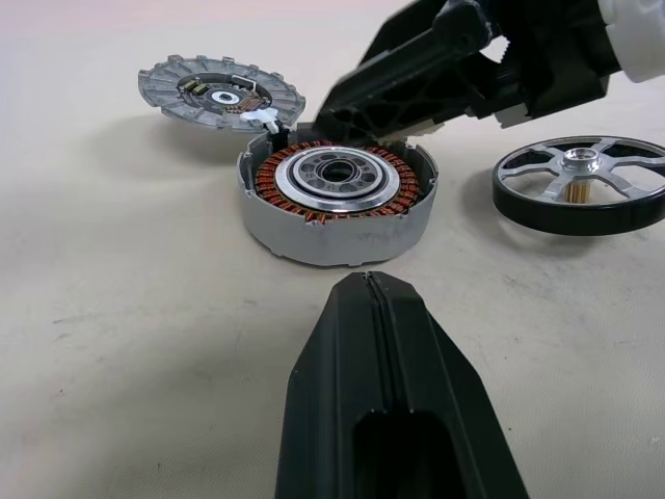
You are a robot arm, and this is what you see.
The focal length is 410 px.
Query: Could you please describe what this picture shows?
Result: A disassembled motor with copper windings sits between a ridged grey cover and a spoked wheel-like part, with black gripper parts in the foreground and above.
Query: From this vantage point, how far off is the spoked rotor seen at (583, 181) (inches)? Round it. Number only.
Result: 8
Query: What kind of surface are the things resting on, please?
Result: A plain, pale, slightly marked surface.
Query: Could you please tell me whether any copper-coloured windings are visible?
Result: Yes, copper-coloured windings are visible.
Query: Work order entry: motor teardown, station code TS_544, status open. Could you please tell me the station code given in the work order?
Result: The station code is TS_544.
